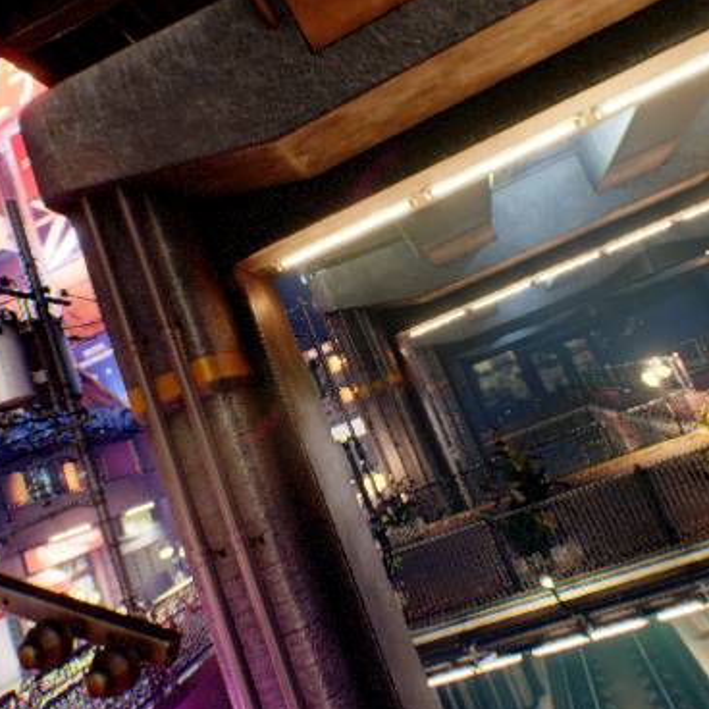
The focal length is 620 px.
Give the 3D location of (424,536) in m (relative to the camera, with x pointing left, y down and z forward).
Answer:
(-1.94, 5.20, 18.38)

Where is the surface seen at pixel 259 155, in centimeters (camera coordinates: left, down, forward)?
(121, -249, 745)

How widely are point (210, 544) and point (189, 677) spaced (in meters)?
3.31

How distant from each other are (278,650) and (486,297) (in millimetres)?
16875

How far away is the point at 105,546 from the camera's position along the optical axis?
2391cm

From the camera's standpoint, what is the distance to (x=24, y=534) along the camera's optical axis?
62.4 ft

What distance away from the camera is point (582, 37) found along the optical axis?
25.3 feet

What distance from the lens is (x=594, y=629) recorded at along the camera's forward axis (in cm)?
1219

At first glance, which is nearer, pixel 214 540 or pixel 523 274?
pixel 214 540

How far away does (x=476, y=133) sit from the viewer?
8039mm

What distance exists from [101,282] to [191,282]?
132 centimetres

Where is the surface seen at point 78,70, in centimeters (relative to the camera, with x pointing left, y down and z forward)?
(400, -410, 837)

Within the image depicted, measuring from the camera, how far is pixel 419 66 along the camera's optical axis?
682cm

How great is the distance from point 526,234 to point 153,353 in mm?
15140

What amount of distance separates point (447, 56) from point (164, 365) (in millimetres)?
5074

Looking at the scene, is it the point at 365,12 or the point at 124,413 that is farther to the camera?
the point at 124,413

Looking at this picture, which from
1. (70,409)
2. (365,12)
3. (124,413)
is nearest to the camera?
(365,12)

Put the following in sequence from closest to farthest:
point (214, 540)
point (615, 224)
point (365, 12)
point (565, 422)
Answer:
1. point (365, 12)
2. point (214, 540)
3. point (615, 224)
4. point (565, 422)

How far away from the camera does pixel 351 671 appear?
7.87 meters

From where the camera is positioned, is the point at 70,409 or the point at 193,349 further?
the point at 70,409

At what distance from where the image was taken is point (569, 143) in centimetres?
1913

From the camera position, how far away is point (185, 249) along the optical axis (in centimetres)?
814

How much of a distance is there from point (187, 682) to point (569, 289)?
120 feet
